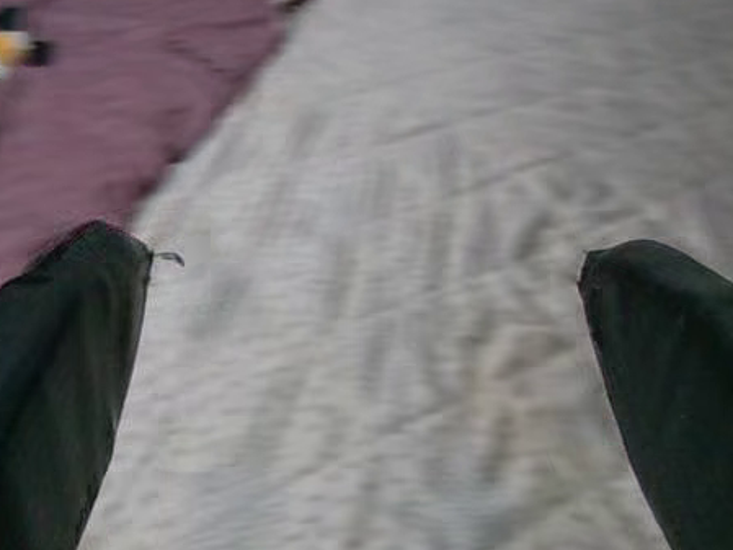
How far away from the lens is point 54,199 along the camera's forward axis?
53.5 cm

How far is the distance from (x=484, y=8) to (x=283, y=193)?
1.599 feet

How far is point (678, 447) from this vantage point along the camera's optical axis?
3.24 inches

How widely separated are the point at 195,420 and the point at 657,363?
0.410 metres

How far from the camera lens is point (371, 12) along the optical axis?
0.874 meters

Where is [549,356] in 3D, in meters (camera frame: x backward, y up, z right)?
(-0.541, -0.063, 0.142)

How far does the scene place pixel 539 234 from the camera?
633mm

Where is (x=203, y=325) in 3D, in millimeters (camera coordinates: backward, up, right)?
(-507, -39, -126)

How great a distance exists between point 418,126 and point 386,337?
0.287 meters

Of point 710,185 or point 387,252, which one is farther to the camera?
point 710,185

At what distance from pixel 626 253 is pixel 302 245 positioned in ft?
1.611

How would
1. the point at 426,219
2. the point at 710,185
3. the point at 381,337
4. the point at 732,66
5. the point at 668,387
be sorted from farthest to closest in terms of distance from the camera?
the point at 732,66 → the point at 710,185 → the point at 426,219 → the point at 381,337 → the point at 668,387

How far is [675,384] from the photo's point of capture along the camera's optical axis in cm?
8.2

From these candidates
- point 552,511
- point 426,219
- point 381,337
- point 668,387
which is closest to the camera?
point 668,387

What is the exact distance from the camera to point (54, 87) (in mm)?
643

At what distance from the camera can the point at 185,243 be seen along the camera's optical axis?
0.558 m

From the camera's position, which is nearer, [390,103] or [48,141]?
[48,141]

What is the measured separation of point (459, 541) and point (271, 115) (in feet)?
1.492

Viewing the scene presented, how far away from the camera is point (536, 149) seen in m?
0.723

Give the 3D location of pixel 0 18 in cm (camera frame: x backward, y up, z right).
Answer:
(-72.4, 29.7, -42.4)

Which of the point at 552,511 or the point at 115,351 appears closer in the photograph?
the point at 115,351

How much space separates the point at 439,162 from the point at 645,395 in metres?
0.608

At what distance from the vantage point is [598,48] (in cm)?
89.6
